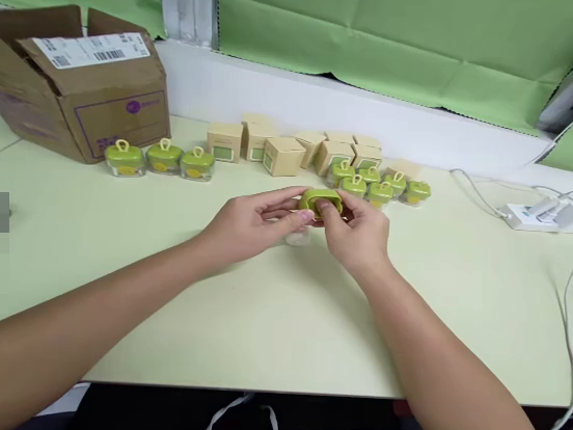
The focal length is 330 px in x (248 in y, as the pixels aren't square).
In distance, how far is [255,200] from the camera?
0.35 meters

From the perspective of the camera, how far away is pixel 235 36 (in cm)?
62.8

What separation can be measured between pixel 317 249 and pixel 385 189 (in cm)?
19.3

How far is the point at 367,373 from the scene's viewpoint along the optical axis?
320 millimetres

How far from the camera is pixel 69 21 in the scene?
0.52m

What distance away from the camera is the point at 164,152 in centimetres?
51.9

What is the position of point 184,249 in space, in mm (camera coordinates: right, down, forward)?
(-93, 43, 322)

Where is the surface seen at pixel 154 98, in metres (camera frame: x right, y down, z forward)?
(-0.190, -0.226, 0.537)

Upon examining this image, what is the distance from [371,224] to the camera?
0.34 metres

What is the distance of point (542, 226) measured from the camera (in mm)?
554

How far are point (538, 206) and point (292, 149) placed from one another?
46.9 centimetres

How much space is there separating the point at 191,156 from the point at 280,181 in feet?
0.47

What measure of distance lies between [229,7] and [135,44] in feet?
0.78

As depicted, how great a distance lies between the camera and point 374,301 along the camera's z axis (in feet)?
1.04

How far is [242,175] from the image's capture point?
0.56m

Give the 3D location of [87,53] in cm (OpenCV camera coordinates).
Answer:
(-23.3, -25.4, 45.0)

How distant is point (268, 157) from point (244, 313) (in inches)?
13.91
